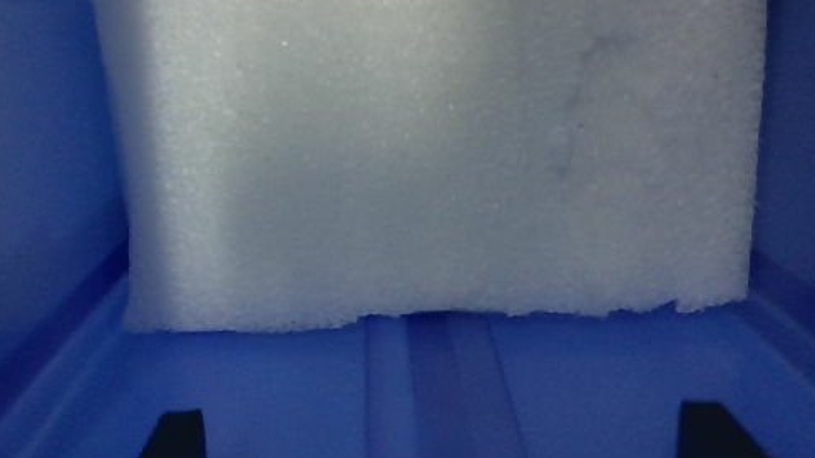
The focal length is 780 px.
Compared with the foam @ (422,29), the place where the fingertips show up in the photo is lower.
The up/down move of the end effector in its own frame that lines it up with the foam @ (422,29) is 83 mm up.
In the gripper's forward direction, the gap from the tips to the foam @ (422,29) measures 39 mm.
